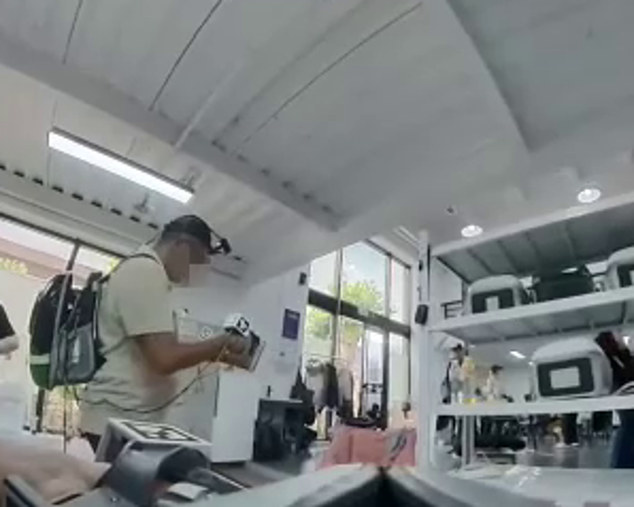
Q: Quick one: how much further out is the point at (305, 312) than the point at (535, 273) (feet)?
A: 12 ft more distance.
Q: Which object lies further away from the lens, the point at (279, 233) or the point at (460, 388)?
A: The point at (279, 233) sits farther back.
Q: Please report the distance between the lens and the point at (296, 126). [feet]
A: 8 ft, roughly.
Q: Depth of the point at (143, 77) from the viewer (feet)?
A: 7 ft.
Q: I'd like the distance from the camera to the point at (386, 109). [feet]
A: 7 ft from the camera.
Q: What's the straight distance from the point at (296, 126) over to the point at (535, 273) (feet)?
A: Close to 7 ft.
